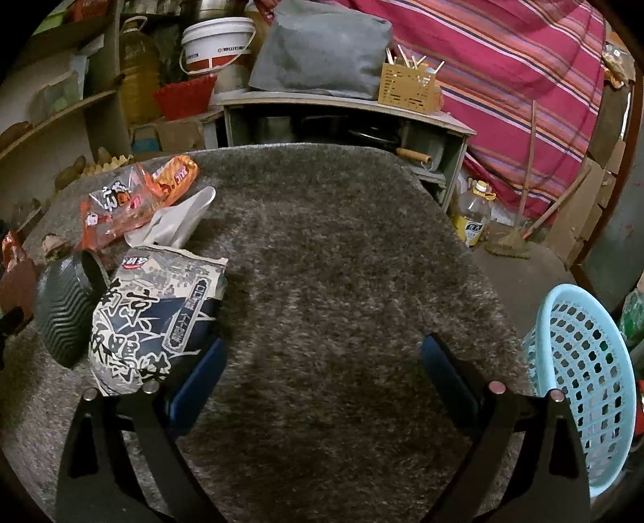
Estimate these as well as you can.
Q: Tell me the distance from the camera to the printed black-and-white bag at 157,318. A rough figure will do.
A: approximately 117 millimetres
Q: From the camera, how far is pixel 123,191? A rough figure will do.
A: approximately 188 millimetres
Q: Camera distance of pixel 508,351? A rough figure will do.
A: approximately 135 millimetres
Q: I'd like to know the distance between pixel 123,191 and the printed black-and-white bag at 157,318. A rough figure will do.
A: approximately 171 millimetres
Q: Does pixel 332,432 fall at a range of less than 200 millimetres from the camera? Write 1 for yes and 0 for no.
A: 1
